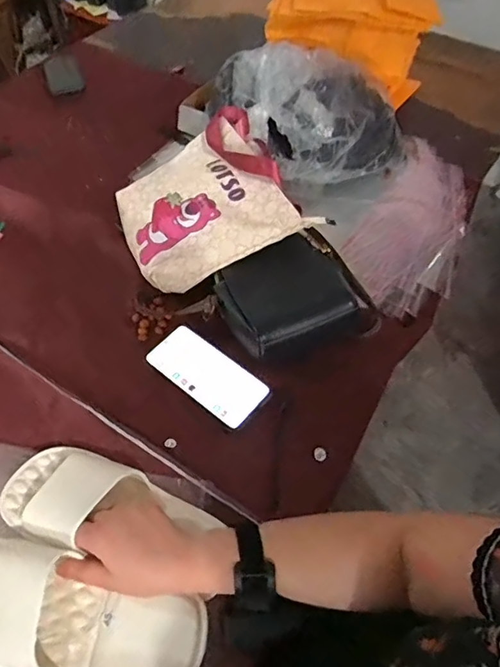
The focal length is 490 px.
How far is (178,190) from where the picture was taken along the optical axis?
742 millimetres

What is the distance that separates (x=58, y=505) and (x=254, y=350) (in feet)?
0.930

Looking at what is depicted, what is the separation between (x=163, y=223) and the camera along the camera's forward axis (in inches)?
28.17

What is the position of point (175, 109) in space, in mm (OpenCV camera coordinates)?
(-152, -459, 998)

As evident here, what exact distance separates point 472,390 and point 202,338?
3.727 ft

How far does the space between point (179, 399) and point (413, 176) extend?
62.2cm

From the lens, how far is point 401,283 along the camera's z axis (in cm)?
73.2

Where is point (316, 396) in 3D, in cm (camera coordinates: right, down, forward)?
(8.3, 7.9, 60.6)

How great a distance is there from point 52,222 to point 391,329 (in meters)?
0.583

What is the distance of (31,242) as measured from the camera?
31.75 inches

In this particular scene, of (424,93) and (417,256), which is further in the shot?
(424,93)

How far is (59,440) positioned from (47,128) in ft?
2.460

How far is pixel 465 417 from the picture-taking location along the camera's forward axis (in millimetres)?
1432

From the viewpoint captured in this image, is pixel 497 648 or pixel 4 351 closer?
pixel 497 648

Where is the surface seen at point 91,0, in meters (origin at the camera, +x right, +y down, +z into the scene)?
(-0.672, -1.416, 2.069)

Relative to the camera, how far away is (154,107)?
3.294 ft

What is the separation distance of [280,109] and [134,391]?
0.499 meters

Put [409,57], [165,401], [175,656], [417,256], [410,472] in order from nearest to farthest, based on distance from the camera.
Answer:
1. [175,656]
2. [165,401]
3. [417,256]
4. [409,57]
5. [410,472]

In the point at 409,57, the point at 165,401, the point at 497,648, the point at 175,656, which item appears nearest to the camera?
the point at 497,648

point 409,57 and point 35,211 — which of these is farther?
point 409,57

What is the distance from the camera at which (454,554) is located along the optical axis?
36.5cm

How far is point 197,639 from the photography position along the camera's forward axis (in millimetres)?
448

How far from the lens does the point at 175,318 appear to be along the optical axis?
67.2 cm
